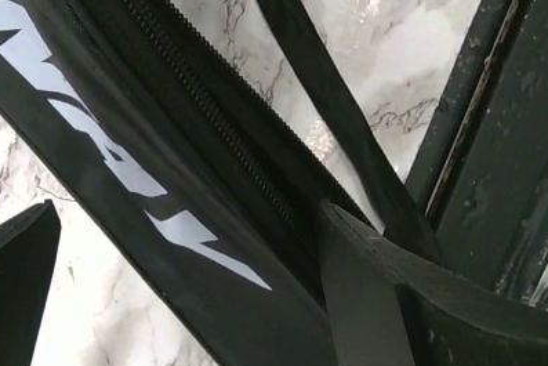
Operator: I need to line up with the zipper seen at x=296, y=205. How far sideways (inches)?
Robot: right: 1.3
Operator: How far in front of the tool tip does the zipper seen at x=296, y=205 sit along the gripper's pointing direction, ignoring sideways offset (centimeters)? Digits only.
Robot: 1.1
